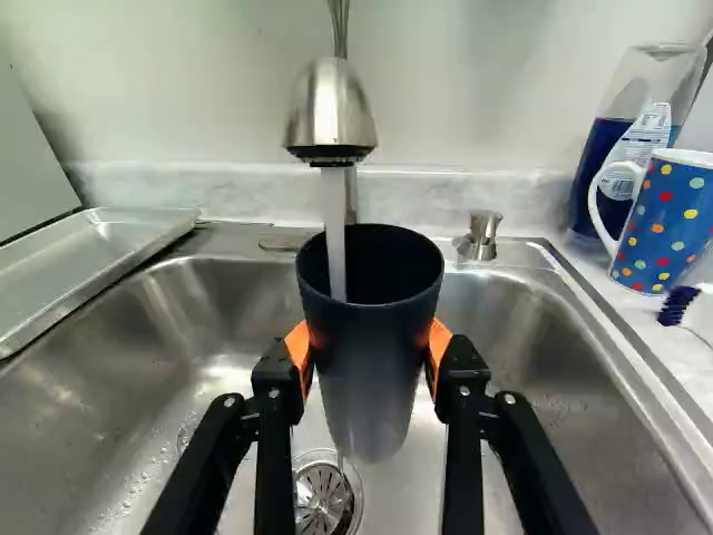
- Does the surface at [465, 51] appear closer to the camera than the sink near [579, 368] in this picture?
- No.
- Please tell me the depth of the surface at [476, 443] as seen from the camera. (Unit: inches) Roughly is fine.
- 4 in.
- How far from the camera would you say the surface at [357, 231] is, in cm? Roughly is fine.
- 16 cm.
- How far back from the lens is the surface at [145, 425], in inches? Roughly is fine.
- 14 in.
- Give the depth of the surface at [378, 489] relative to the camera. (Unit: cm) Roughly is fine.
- 33 cm.
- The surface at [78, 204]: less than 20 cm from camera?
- No.
